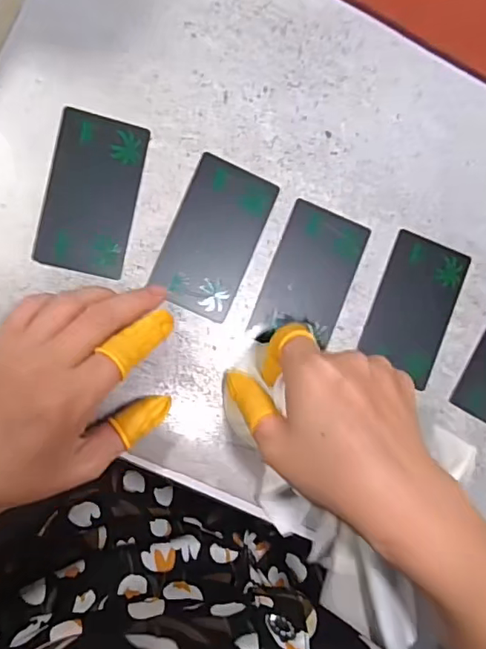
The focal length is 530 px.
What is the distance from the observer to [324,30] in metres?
0.334

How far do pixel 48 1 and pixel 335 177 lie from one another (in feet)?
0.612

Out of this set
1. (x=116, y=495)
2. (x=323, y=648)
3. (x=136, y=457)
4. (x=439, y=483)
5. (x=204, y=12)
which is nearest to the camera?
(x=323, y=648)

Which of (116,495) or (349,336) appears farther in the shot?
(116,495)

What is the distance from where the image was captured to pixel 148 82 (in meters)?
0.310

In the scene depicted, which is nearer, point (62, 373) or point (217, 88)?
point (62, 373)

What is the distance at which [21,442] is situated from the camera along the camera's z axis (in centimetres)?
22.8

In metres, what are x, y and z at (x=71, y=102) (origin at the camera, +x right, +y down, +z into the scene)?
(-0.096, -0.120, 0.297)

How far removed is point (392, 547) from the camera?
23.8cm

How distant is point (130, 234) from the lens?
0.301 m

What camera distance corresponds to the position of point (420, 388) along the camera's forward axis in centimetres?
33.4

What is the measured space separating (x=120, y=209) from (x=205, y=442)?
0.463 ft

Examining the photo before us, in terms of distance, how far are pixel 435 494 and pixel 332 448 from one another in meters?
0.054

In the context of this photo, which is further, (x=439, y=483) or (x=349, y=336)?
(x=349, y=336)

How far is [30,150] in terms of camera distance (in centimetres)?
29.0

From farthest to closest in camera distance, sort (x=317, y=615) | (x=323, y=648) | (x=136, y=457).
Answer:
1. (x=136, y=457)
2. (x=317, y=615)
3. (x=323, y=648)

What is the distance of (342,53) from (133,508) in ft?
1.142

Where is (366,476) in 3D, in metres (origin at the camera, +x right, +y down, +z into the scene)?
(0.053, 0.068, 0.237)

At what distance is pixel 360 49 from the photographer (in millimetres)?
340

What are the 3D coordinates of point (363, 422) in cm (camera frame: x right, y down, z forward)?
(5.3, 4.6, 24.5)

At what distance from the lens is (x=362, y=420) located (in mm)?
245

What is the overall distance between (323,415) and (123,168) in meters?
0.175

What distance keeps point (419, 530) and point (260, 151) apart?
0.219 metres
